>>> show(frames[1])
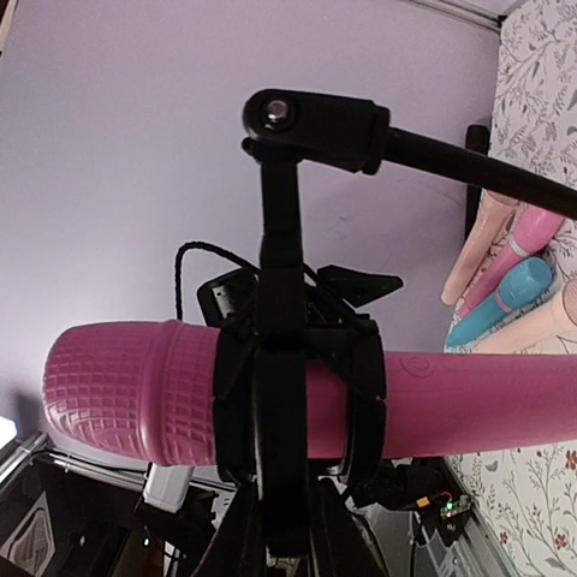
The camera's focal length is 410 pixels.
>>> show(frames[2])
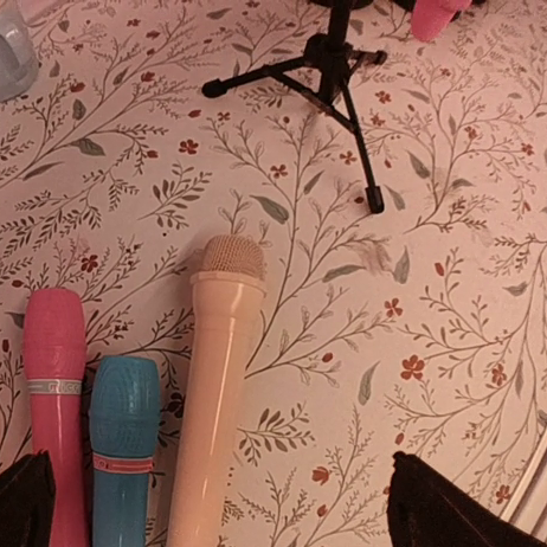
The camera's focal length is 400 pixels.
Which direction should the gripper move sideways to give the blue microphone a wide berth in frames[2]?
Right.
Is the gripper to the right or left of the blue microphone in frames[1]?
Left.
